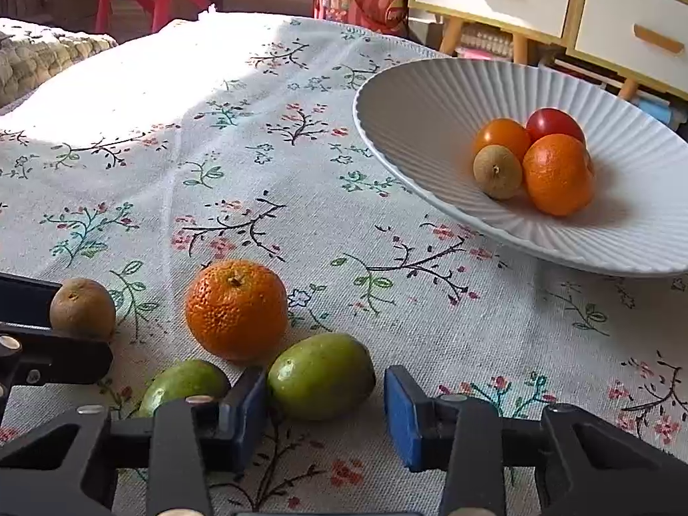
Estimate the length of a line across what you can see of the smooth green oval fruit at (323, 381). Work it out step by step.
True size: about 2.6 cm
Opposite edges: (306, 339), (337, 416)
Apparent size = sqrt((337 - 306)^2 + (416 - 339)^2) = 83 px
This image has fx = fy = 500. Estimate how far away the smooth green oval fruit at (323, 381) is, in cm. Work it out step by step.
Distance from the camera = focal length * true size / apparent size = 500 * 2.6 / 83 = 15.7 cm
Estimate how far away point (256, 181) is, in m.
0.24
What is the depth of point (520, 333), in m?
0.18
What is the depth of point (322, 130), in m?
0.30
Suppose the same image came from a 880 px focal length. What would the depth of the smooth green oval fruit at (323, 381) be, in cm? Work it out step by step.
Distance from the camera = focal length * true size / apparent size = 880 * 2.6 / 83 = 27.6 cm
